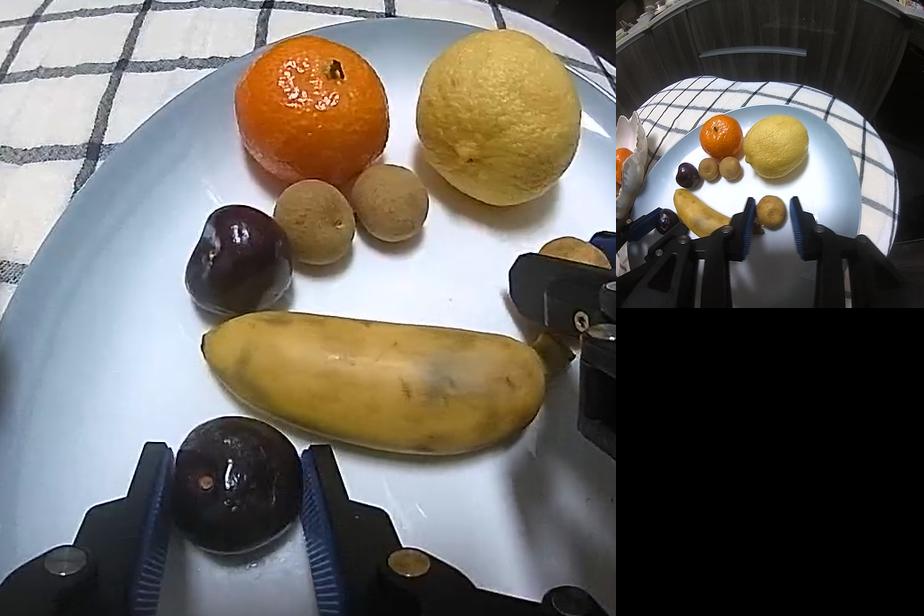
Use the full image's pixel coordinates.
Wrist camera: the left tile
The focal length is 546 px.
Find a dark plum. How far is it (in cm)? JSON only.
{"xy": [237, 272], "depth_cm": 13.3}
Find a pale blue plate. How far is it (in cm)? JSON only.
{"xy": [83, 342], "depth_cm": 13.5}
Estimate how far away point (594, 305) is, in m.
0.100
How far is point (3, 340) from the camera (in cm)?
12.6
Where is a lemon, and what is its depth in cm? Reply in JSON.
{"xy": [499, 130], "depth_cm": 13.2}
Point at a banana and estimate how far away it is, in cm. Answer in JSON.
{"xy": [376, 382], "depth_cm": 11.4}
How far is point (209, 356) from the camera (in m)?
0.132
